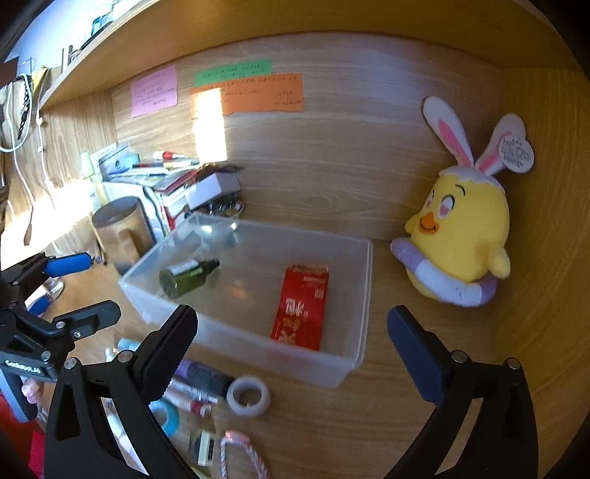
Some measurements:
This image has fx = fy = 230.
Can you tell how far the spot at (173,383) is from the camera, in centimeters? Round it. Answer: 17 cm.
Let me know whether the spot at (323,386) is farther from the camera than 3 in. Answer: Yes.
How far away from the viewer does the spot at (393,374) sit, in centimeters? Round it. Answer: 19 cm.
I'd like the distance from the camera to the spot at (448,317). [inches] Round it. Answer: 10 in.
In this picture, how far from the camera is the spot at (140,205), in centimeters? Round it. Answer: 31 cm.
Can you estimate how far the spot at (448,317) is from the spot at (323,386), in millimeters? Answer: 192 mm.
